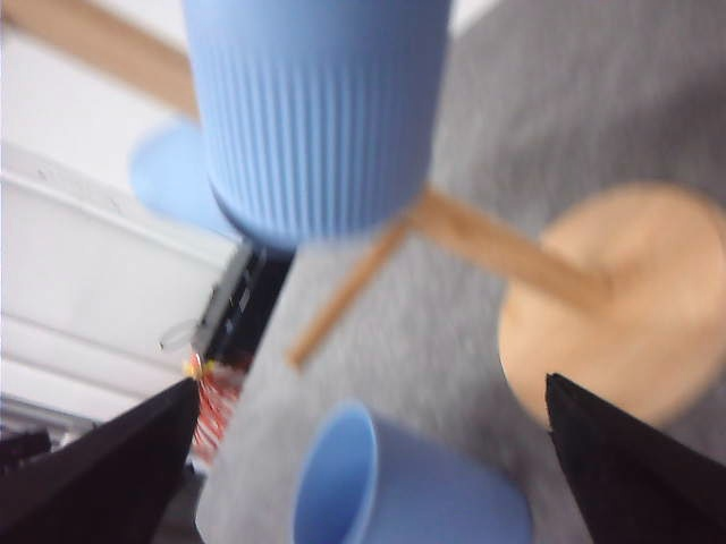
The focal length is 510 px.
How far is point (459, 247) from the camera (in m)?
0.24
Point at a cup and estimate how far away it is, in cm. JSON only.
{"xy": [379, 484], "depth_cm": 22.6}
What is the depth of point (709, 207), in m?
0.25
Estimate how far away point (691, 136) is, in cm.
29.3
